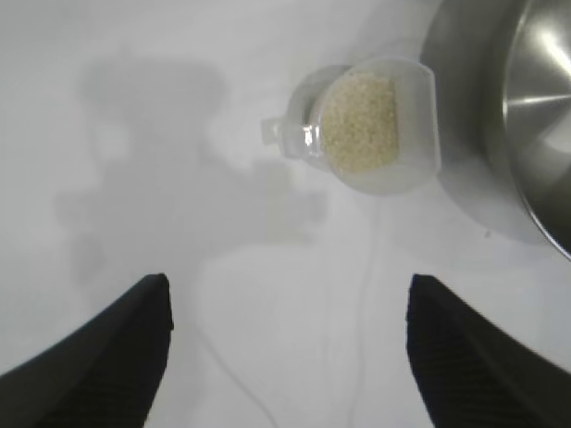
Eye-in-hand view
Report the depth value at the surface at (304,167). 0.314 meters
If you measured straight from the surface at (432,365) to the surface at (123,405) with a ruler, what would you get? 0.060 meters
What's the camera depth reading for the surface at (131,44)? 0.287 meters
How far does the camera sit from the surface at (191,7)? 0.286 meters
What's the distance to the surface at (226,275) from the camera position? 0.324 meters
